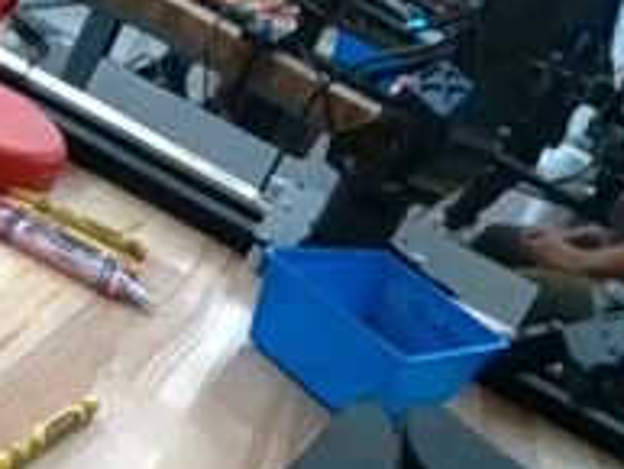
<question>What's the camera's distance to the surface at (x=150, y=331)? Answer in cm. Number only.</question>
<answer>57.9</answer>
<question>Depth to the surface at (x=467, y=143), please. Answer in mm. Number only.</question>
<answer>714</answer>
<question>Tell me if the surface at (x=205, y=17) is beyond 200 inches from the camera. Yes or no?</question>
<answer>No</answer>
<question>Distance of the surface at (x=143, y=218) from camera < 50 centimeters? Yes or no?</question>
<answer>No</answer>
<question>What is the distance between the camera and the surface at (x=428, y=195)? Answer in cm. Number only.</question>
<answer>74.5</answer>
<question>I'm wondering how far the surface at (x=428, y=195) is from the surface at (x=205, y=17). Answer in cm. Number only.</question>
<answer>114.1</answer>
